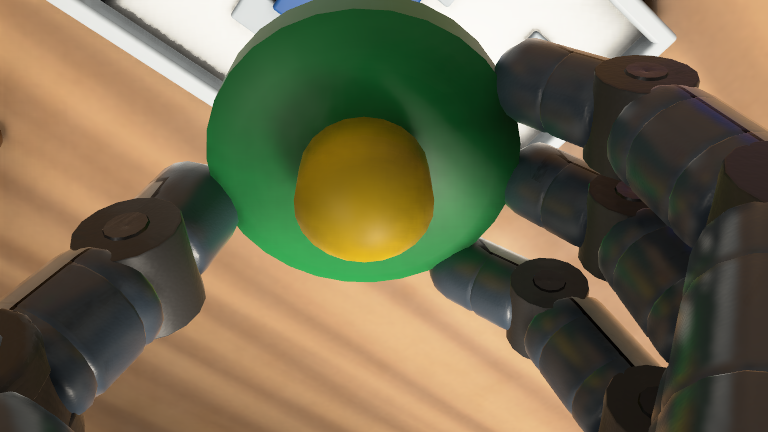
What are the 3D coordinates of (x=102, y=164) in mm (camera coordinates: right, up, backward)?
(-134, 25, -294)

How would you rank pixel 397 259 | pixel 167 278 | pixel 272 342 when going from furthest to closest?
1. pixel 272 342
2. pixel 397 259
3. pixel 167 278

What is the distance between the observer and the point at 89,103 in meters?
0.276

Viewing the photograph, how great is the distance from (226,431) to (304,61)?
36.3 centimetres

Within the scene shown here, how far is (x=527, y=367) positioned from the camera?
0.384 m

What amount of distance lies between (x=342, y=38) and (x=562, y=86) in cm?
3.9

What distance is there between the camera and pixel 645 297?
0.098 metres

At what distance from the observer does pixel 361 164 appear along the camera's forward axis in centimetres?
10.6

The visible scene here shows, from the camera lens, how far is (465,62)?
113mm

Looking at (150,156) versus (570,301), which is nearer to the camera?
(570,301)

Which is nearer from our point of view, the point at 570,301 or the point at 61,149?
the point at 570,301

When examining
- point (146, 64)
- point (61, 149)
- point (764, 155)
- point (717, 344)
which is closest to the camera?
point (717, 344)

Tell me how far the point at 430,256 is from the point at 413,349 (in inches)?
9.73

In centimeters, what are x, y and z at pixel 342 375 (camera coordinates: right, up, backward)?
(-2.6, -10.0, -38.5)

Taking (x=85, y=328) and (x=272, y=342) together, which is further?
(x=272, y=342)

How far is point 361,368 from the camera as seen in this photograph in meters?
0.382

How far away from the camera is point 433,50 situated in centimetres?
11.1

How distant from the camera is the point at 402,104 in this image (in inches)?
4.52

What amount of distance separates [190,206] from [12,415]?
0.051m

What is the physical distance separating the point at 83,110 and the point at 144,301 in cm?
20.8

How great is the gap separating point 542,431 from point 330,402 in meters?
0.147

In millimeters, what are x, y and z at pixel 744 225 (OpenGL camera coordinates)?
(39, -1, -67)

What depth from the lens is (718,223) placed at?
0.071 metres
